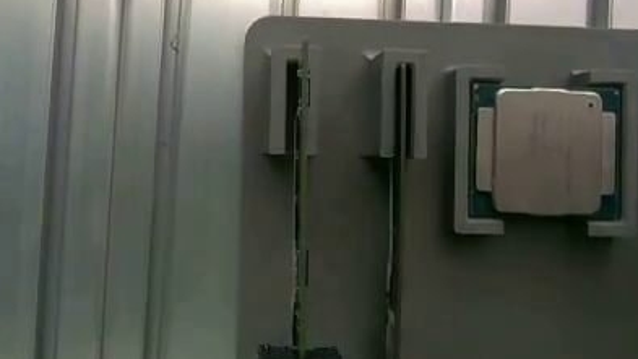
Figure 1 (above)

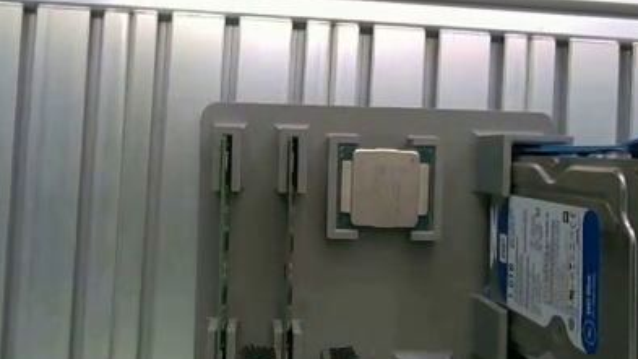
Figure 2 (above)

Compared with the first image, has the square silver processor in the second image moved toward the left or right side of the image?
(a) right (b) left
b
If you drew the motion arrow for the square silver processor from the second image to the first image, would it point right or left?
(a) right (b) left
a
